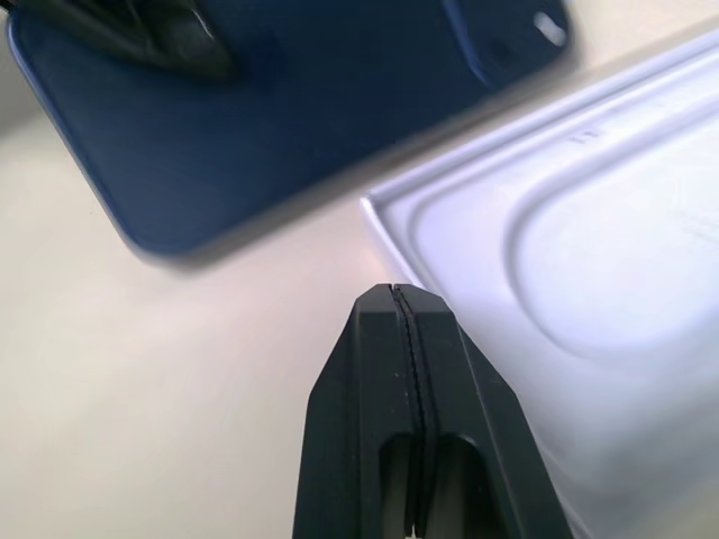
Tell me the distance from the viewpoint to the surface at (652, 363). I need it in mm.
104 mm
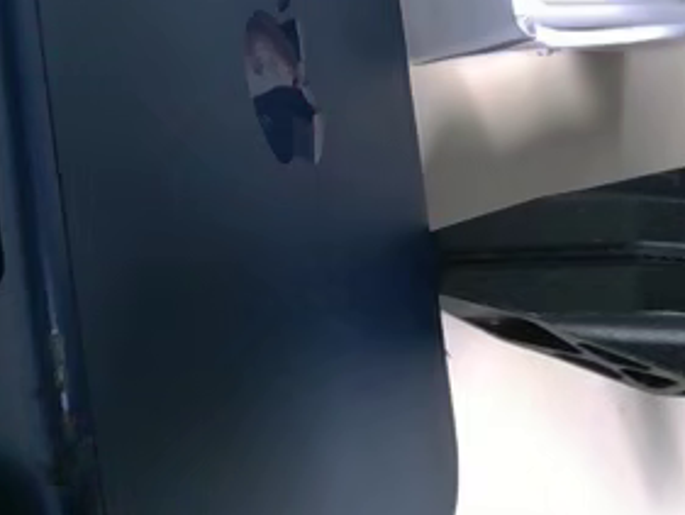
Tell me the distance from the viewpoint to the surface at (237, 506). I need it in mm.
83 mm
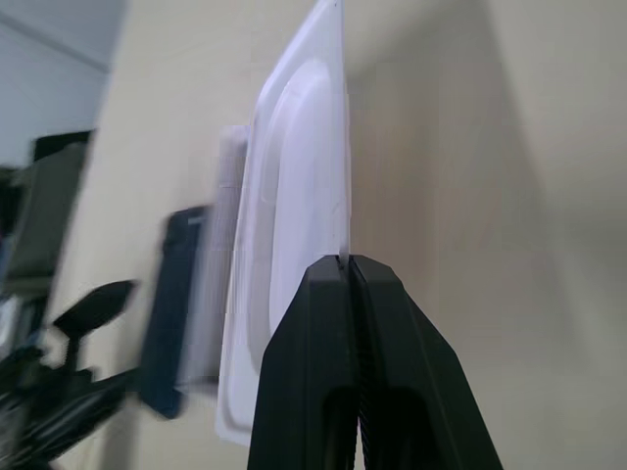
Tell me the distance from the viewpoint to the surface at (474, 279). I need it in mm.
136 mm
